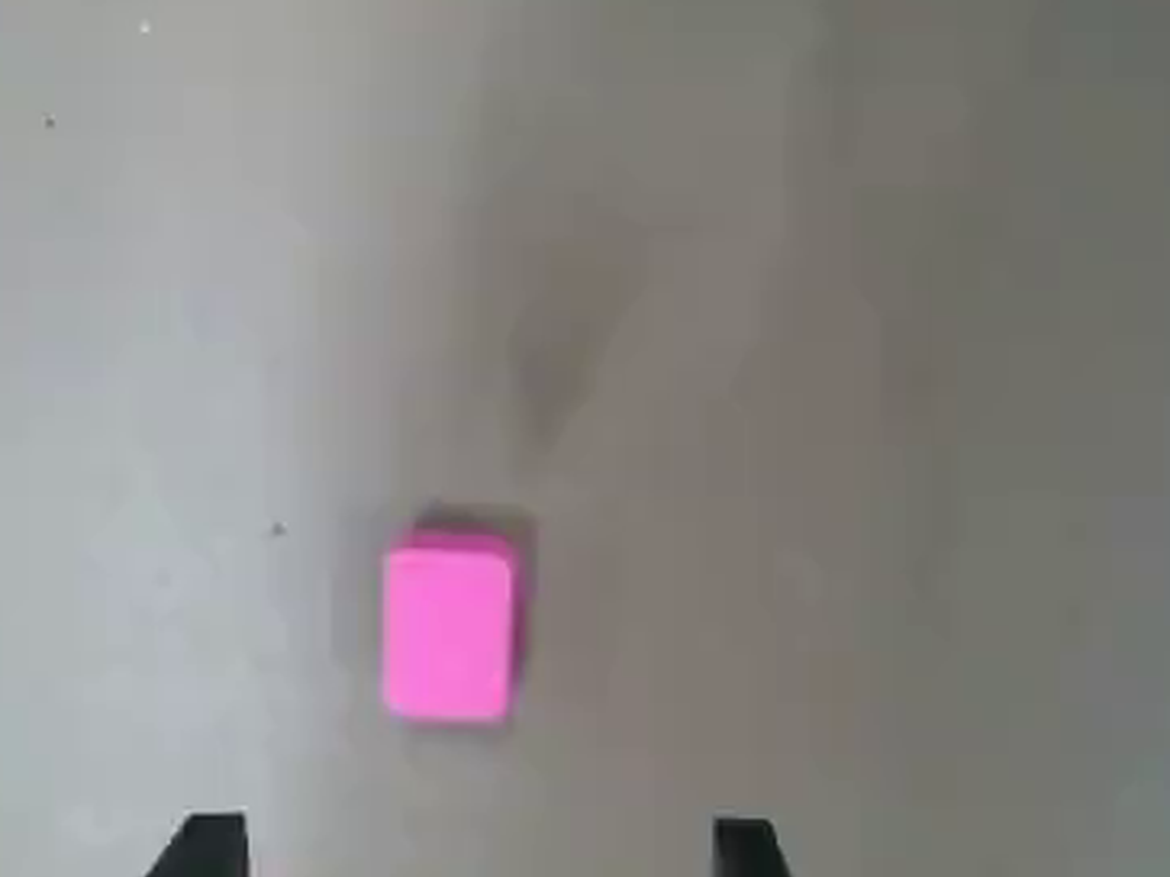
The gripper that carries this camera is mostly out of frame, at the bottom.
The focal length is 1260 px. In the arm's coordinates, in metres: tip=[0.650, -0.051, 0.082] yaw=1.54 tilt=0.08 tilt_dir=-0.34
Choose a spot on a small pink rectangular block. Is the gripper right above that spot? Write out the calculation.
Small pink rectangular block: at (449, 604)
Where the gripper would land: (523, 648)
Gap right in the image ≈ -0.013 m
Gap up in the image ≈ 0.011 m
Image right, in the arm's axes = (cos(yaw), sin(yaw)) = (cos(1.54), sin(1.54)) = (0.031, 1.000)
Image up, in the arm's axes = (-sin(yaw), cos(yaw)) = (-1.000, 0.031)
Move = gap right · image right + gap up · image up = -0.013 · (0.031, 1.000) + 0.011 · (-1.000, 0.031) = (-0.011, -0.013) m
New position = tip + move = (0.650, -0.051) + (-0.011, -0.013) = (0.639, -0.064) m
Distance to move = √((-0.011)² + (-0.013)²) = 0.017 m
Lined up (within 0.02 m)? 0.017 < 0.02, so yes
